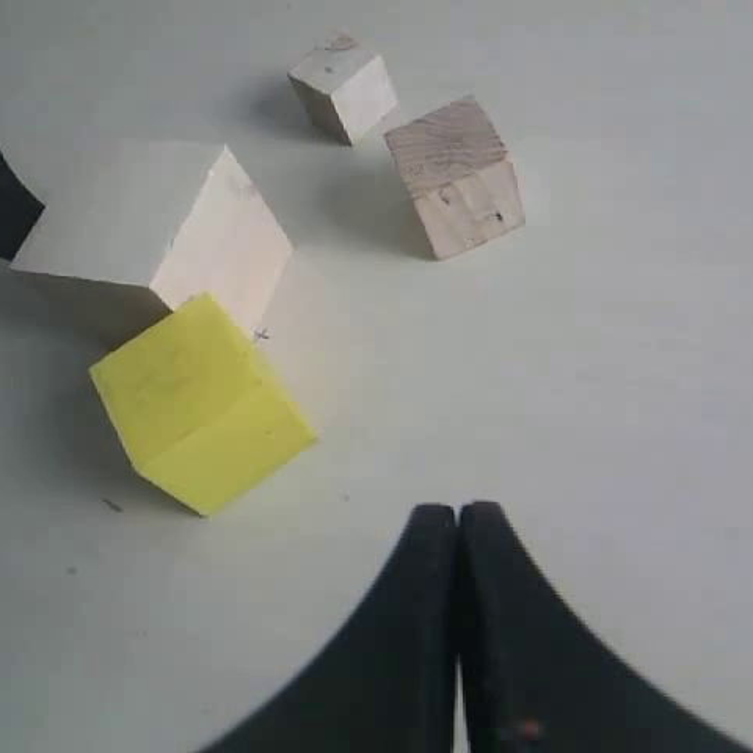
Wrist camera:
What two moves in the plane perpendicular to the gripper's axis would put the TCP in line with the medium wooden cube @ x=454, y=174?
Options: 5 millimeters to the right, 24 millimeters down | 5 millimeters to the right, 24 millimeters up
5 millimeters to the right, 24 millimeters up
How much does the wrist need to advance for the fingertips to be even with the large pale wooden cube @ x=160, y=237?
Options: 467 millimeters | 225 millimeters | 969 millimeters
225 millimeters
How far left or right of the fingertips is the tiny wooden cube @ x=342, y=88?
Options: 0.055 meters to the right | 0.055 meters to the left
0.055 meters to the left
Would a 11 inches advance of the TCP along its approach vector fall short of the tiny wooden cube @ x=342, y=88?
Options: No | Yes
Yes
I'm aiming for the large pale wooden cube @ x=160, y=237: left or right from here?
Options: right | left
left
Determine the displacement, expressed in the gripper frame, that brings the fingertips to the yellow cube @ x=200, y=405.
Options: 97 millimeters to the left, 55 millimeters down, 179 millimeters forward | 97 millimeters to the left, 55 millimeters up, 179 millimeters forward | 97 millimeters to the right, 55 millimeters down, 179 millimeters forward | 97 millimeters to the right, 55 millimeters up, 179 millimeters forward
97 millimeters to the left, 55 millimeters down, 179 millimeters forward
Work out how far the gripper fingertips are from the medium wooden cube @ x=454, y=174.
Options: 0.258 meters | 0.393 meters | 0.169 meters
0.258 meters
